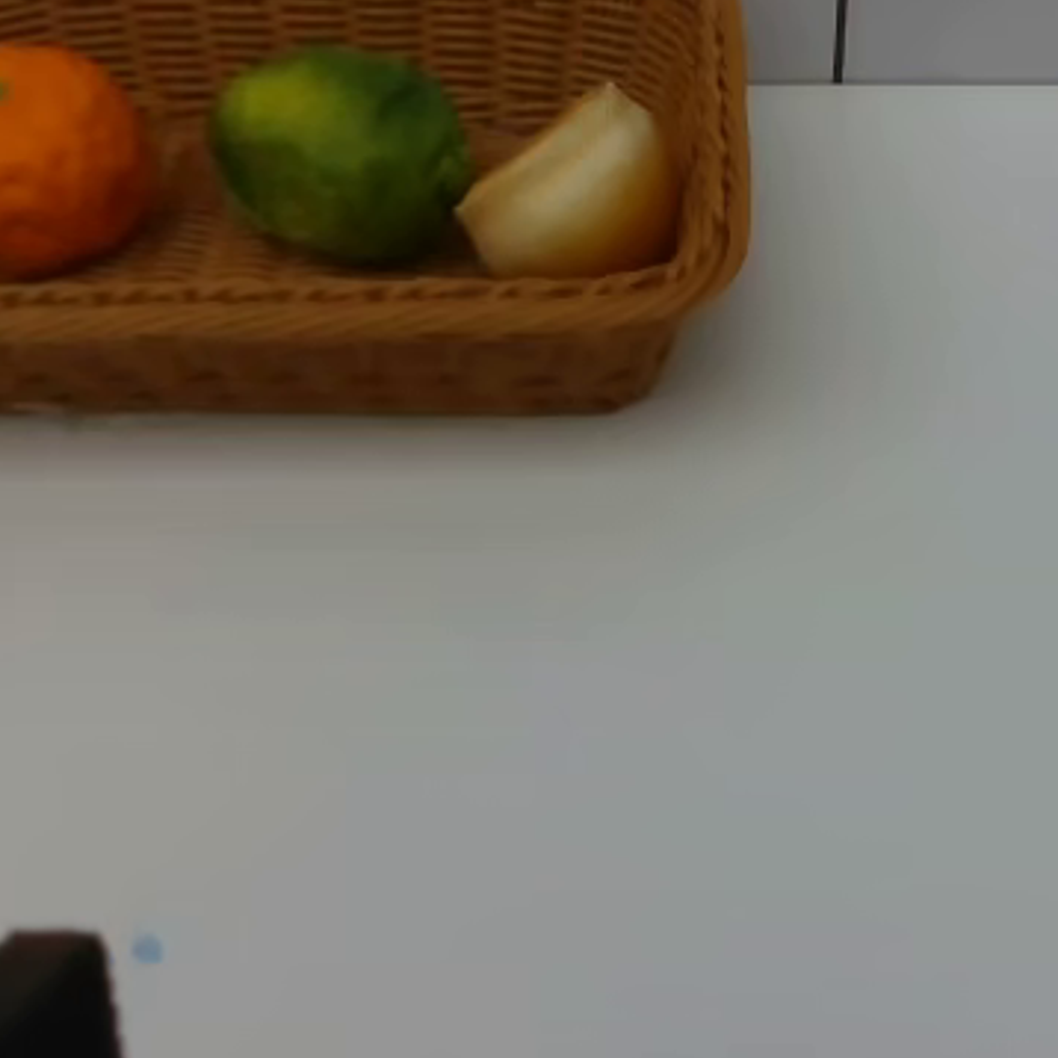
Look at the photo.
Want the orange-tan basket at (202, 317) closer to the image centre? Push it from which side, left or right?
Options: left | right
left
Suppose the orange-tan basket at (202, 317) and a cup placed at the exact middle of the image trade positions. Which way does the cup travel, left or right?
Options: right | left
left
If the image were mirrored left to right before planning, on which side, left or right, would the green fruit at (341, 152) appear?
Options: left | right
right
